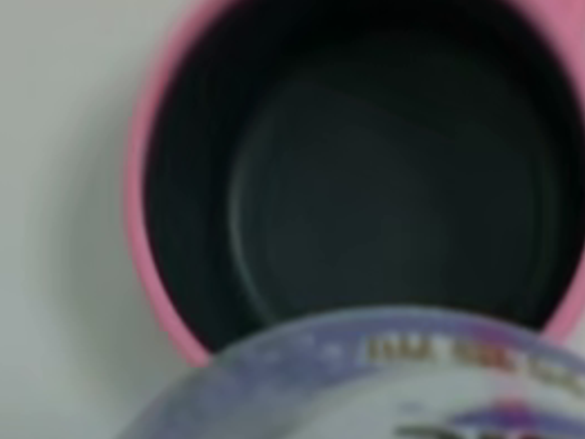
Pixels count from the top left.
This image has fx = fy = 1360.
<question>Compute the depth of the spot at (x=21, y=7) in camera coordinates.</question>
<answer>Approx. 0.337 meters.</answer>
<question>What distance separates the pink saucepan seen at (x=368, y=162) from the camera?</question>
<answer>Approx. 0.309 meters.</answer>
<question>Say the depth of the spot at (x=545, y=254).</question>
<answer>Approx. 0.297 meters.</answer>
